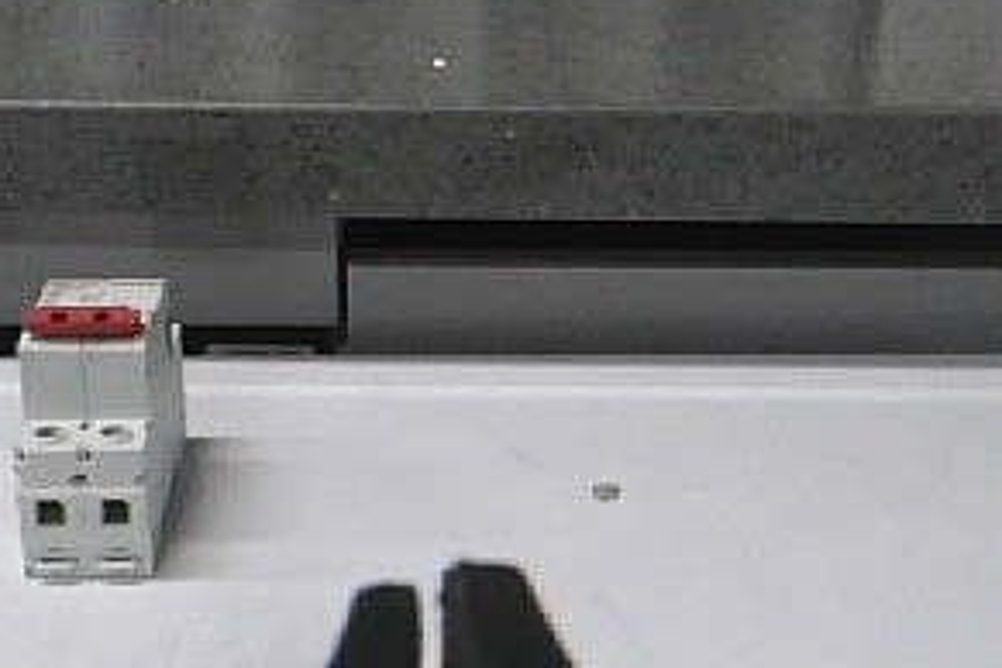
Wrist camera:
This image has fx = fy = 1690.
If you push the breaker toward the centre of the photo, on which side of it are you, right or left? Left.
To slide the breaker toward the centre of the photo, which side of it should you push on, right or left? Left.
